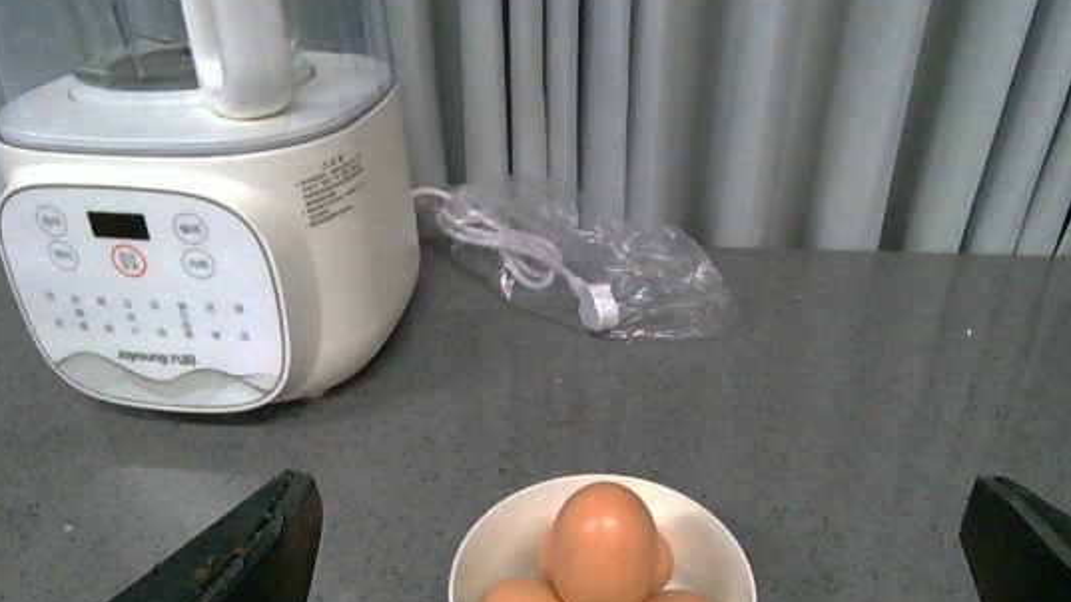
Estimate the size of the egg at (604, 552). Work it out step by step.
Real span ~ 4.7 cm
Edges: (560, 597), (647, 509)
Span in the image = sqrt((647 - 560)**2 + (597 - 509)**2) = 124 px
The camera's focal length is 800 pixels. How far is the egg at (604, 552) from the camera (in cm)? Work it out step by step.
Depth = focal length * real span / span in the image = 800 * 4.7 / 124 = 30.3 cm
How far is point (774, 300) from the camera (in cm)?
60.0
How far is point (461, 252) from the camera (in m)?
0.626
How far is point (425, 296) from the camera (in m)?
0.600
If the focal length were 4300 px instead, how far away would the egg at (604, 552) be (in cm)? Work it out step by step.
Depth = focal length * real span / span in the image = 4300 * 4.7 / 124 = 163.0 cm
